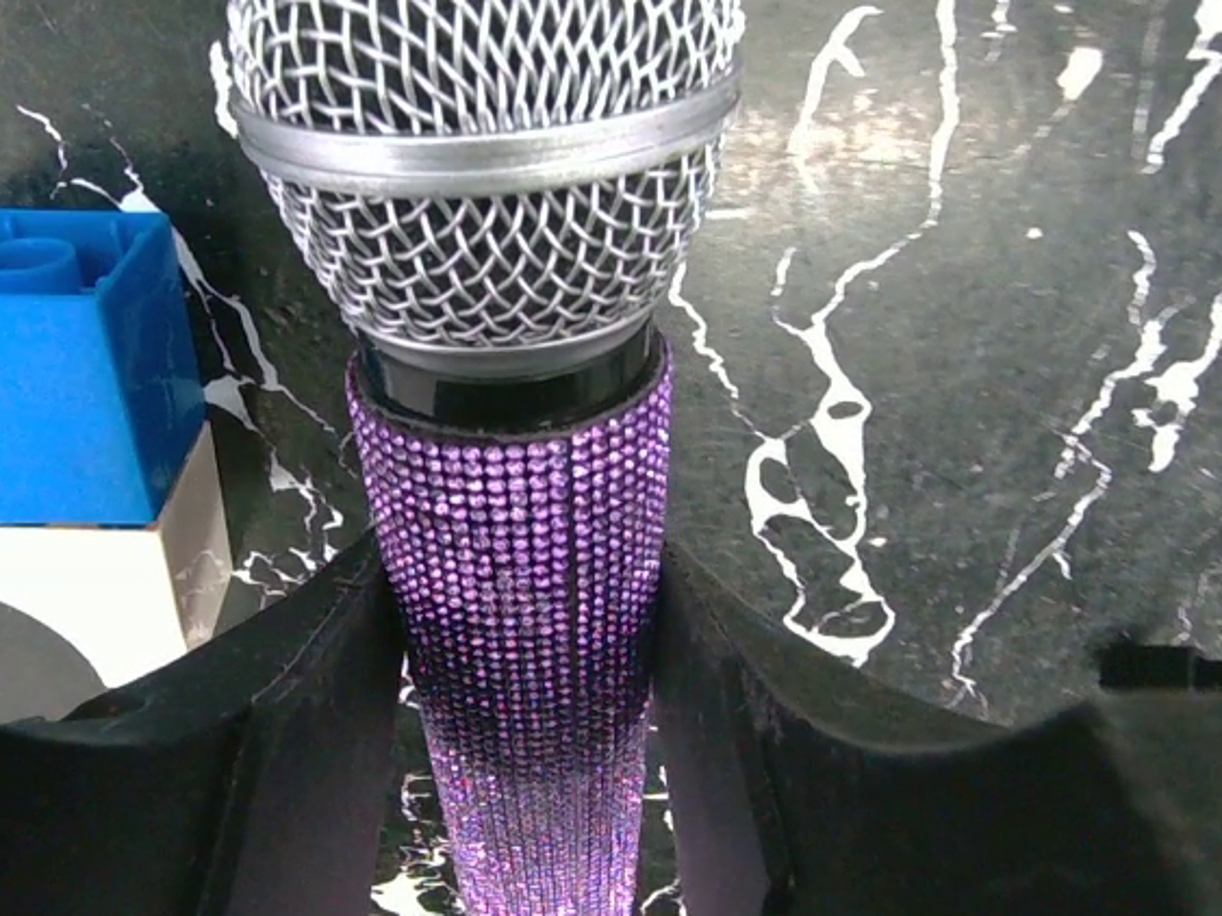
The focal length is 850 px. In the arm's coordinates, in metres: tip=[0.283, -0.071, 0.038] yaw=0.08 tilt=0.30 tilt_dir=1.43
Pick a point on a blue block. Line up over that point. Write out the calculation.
Blue block: pixel (22, 367)
Where the gripper would land: (526, 553)
Gap right in the picture ≈ -0.069 m
Gap up in the picture ≈ 0.045 m
Picture right, in the arm's axes = (cos(yaw), sin(yaw)) = (cos(0.08), sin(0.08)) = (0.997, 0.080)
Picture up, in the arm's axes = (-sin(yaw), cos(yaw)) = (-0.080, 0.997)
Move = gap right * picture right + gap up * picture up = -0.069 * (0.997, 0.080) + 0.045 * (-0.080, 0.997) = (-0.072, 0.039) m
Target = tip + move = (0.283, -0.071) + (-0.072, 0.039) = (0.211, -0.032) m
Length of the move = sqrt((-0.072)^2 + 0.039^2) = 0.082 m
Lined up before moving (within 0.02 m)? 0.082 >= 0.02, so no
